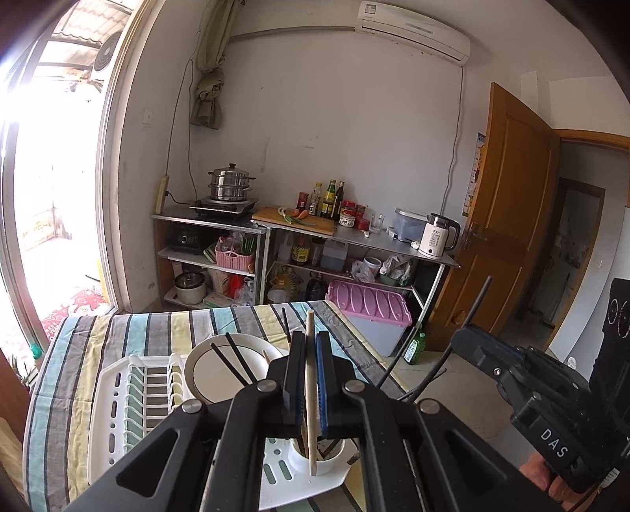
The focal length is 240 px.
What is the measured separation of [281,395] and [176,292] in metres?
1.720

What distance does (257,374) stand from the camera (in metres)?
0.335

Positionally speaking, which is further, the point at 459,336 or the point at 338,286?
the point at 338,286

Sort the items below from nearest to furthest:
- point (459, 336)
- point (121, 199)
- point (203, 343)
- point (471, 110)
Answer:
1. point (459, 336)
2. point (203, 343)
3. point (121, 199)
4. point (471, 110)

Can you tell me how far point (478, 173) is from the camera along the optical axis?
1113mm

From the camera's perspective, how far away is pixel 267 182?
1.562 m

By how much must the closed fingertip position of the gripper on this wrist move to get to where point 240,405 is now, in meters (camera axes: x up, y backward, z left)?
(-0.007, 0.063, 0.023)

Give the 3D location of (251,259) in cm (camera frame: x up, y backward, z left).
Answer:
(9.1, -131.5, 33.7)

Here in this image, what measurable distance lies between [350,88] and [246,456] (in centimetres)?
181.1

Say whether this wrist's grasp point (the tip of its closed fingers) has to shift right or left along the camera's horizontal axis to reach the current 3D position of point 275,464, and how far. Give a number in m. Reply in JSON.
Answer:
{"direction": "left", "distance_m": 0.050}

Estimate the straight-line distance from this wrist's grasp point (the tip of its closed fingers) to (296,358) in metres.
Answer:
0.036

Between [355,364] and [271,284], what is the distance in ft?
3.784

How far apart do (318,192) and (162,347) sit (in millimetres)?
1376

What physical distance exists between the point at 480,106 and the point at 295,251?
72.20 inches

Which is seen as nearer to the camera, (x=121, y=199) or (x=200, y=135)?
(x=121, y=199)

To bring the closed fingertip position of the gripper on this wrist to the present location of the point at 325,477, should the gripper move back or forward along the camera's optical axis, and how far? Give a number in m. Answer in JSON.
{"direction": "forward", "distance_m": 0.111}

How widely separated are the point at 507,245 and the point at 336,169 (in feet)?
4.228

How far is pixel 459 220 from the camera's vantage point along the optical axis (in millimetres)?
1570

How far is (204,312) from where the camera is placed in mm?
526

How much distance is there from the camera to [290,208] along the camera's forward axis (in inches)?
63.52

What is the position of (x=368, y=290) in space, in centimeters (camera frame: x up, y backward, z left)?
(-9.6, -161.4, -38.4)

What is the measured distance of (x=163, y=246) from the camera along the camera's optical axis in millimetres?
1367

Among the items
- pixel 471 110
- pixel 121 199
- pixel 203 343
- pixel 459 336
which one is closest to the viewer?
pixel 459 336

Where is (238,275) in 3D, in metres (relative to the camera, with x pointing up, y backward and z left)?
(0.000, -1.562, 0.487)

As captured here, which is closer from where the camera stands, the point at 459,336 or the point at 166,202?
the point at 459,336

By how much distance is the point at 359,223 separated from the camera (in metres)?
1.508

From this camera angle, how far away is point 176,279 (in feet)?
4.868
